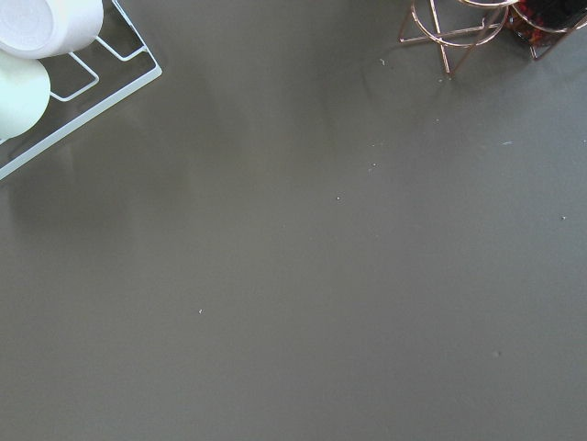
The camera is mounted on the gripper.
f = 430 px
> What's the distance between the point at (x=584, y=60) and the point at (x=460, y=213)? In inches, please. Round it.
8
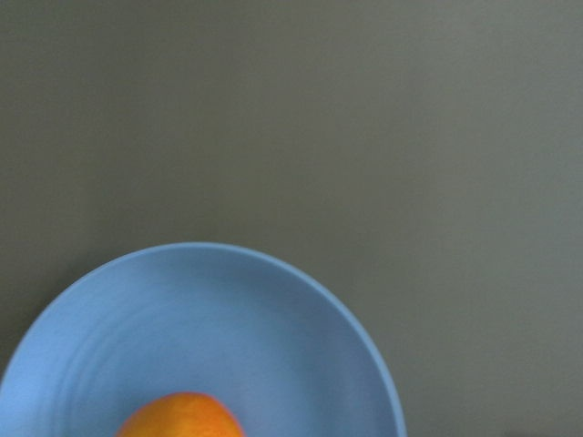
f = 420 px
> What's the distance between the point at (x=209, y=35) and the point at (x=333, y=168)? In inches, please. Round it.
5
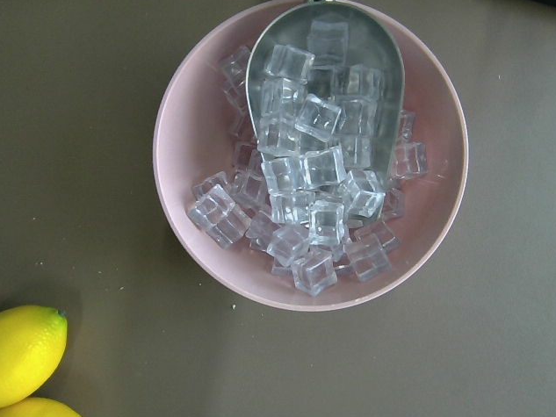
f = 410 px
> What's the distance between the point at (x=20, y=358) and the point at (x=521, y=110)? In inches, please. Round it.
18
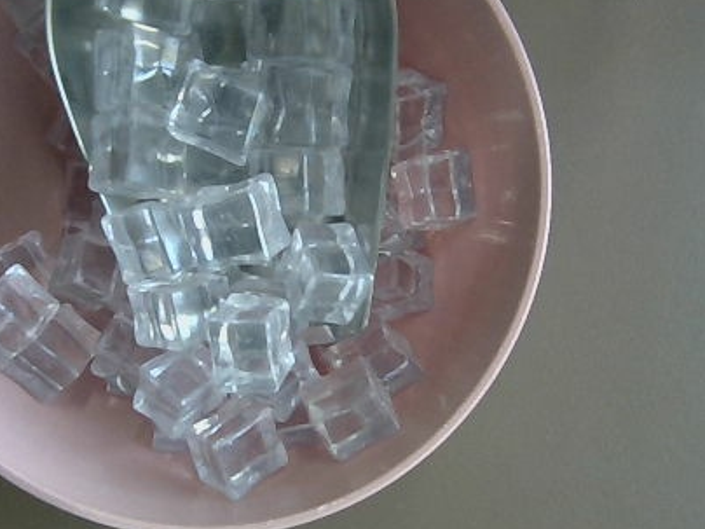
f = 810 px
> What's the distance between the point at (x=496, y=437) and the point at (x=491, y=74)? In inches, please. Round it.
6
